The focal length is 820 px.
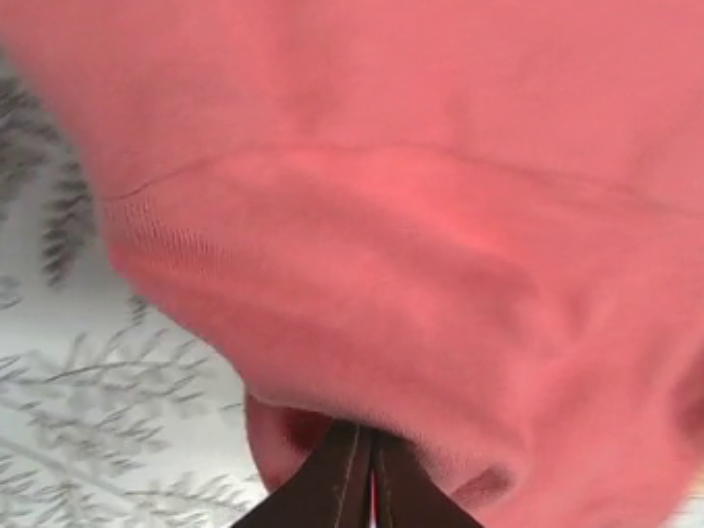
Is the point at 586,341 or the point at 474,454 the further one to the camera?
the point at 586,341

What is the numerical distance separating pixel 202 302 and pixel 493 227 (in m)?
0.07

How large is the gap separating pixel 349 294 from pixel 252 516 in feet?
0.21

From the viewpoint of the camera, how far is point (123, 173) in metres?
0.14

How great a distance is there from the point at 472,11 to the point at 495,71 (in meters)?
0.01

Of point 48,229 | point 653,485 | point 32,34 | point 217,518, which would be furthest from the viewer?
point 653,485

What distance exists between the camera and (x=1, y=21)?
0.13 m

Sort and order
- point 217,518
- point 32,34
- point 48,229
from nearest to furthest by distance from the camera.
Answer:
point 32,34 < point 48,229 < point 217,518

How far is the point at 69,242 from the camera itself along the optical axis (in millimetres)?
156

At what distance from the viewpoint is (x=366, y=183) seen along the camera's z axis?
16.1 cm

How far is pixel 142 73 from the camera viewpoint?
5.42 inches

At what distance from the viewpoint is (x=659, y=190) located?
19.2cm

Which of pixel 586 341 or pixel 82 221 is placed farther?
pixel 586 341

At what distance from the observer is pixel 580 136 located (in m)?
0.18

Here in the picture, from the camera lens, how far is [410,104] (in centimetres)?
16.1

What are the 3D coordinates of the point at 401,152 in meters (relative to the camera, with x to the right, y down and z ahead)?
(0.010, -0.022, 0.165)

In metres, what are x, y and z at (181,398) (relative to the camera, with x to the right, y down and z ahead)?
(-0.038, 0.030, 0.183)

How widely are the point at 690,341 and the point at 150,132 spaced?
15.9 cm

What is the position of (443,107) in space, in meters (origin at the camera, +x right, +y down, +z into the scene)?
(0.018, -0.031, 0.163)

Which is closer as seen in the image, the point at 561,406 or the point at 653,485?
the point at 561,406

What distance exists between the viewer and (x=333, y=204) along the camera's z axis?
156 mm

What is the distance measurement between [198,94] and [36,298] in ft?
0.17

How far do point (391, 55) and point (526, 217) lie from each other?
0.164 feet
